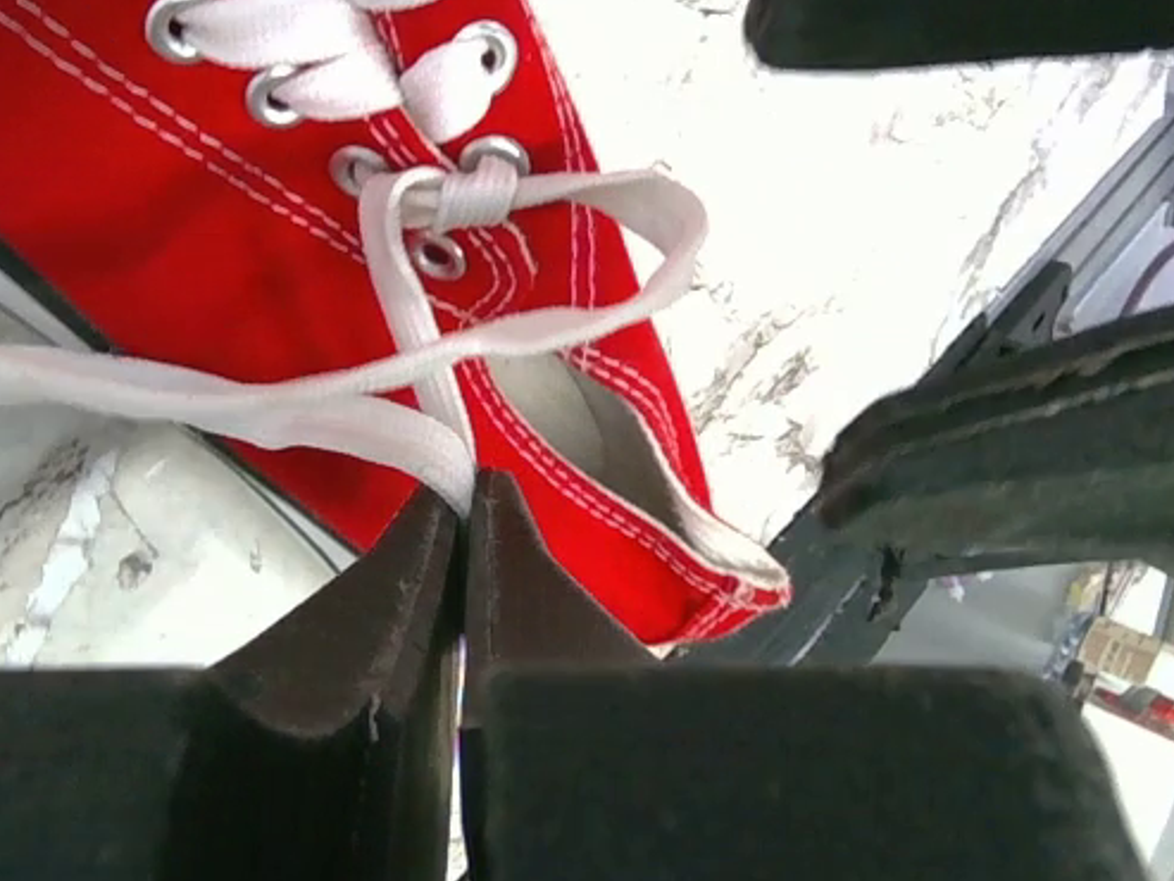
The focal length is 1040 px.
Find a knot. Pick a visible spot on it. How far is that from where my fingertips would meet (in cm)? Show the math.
Where the fingertips would meet: at (469, 491), depth ≈ 14.9 cm
Knot: at (477, 191), depth ≈ 13.5 cm
Forward = object depth - fingertip depth = 13.5 - 14.9 = -1.4 cm
Right of the fingertips ≈ 0.2 cm
Down from the fingertips ≈ -4.1 cm
Distance = √(forward² + right² + down²) = √((-1.4)² + 0.2² + (-4.1)²) = 4.3 cm
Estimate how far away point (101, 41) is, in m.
0.12
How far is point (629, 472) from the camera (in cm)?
18.9
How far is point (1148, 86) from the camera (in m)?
0.58
